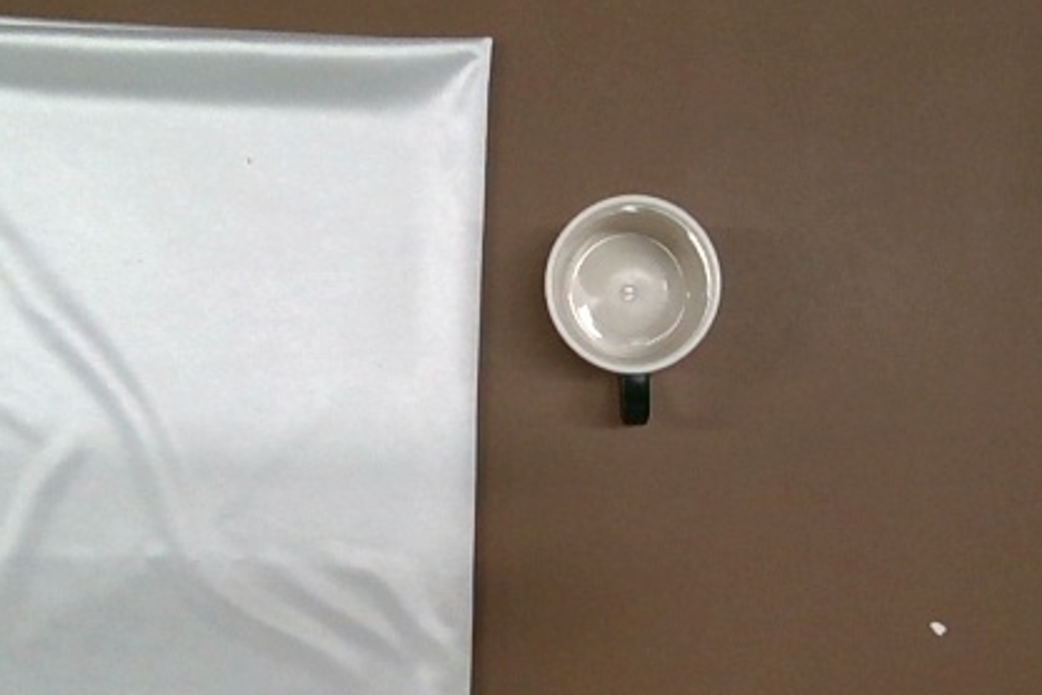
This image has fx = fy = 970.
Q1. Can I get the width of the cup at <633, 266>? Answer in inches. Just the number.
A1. 4.0

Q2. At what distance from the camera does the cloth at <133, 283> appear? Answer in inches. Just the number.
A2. 23.8

